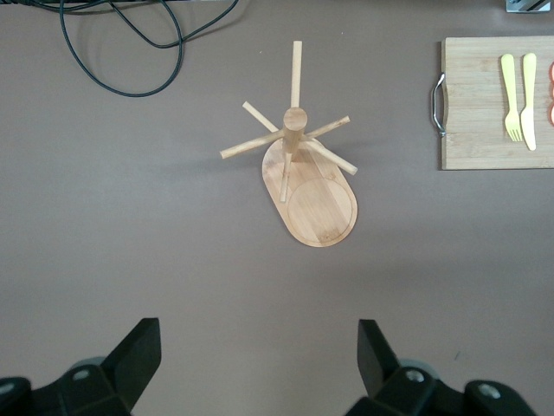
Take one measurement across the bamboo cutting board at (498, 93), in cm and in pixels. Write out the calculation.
Actual size: about 23.6 cm
Edge pixels: (498, 37), (498, 168)
Size in pixels = 168 - 37 = 131 px
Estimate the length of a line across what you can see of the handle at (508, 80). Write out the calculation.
Actual size: about 9.9 cm
Edge pixels: (507, 54), (510, 109)
Size in pixels = sqrt((510 - 507)^2 + (109 - 54)^2) = 55 px
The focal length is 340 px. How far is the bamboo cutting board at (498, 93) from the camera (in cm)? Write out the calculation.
Distance = focal length * actual size / size in pixels = 340 * 23.6 / 131 = 61.3 cm
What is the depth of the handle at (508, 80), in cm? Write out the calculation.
Distance = focal length * actual size / size in pixels = 340 * 9.9 / 55 = 61.2 cm
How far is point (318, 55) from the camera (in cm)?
62.1
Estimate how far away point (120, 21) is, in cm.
61.7
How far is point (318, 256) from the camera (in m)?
0.634
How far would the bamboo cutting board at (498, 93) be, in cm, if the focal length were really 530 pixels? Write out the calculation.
Distance = focal length * actual size / size in pixels = 530 * 23.6 / 131 = 95.5 cm
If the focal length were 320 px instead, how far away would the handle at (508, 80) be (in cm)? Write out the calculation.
Distance = focal length * actual size / size in pixels = 320 * 9.9 / 55 = 57.6 cm
